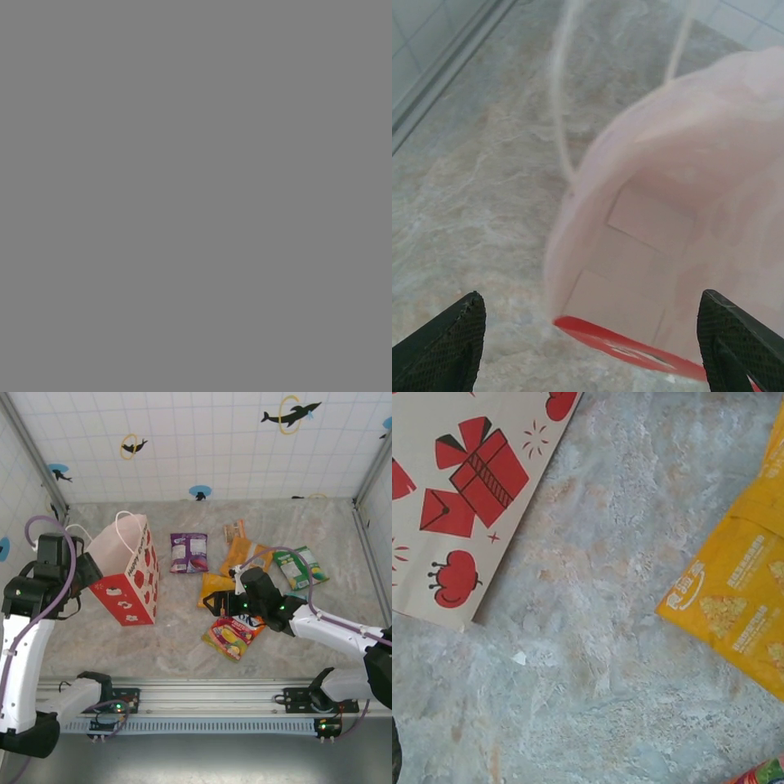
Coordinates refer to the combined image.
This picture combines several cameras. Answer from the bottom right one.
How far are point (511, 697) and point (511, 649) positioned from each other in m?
0.03

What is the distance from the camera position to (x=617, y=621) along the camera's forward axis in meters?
0.25

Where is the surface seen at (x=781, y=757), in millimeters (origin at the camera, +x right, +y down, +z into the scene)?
(72, 63, 162)

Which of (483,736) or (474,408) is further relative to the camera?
(483,736)

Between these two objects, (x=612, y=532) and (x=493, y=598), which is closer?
(x=612, y=532)

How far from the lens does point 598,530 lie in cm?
27.1

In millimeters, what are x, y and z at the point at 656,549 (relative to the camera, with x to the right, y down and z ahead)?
(38, -22, 243)

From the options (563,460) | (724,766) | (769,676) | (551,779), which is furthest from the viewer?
(563,460)

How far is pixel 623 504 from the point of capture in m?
0.27

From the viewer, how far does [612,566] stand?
258 millimetres

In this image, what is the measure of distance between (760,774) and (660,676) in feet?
0.23

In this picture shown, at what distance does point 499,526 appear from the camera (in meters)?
0.30

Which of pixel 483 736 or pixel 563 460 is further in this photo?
pixel 563 460

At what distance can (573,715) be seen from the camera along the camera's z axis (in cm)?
24.9

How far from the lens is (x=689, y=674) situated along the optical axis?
0.704 feet

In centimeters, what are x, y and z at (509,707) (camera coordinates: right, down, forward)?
(-4.9, 7.5, 27.9)

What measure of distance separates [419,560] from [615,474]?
5.15 inches

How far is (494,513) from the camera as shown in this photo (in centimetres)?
29.3

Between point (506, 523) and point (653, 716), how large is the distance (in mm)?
163

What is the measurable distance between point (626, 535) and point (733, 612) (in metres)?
0.09

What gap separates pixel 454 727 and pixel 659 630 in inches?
6.51

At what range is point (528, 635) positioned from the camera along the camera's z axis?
0.933 ft

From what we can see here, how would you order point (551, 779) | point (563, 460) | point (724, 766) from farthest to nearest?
point (563, 460) > point (551, 779) > point (724, 766)
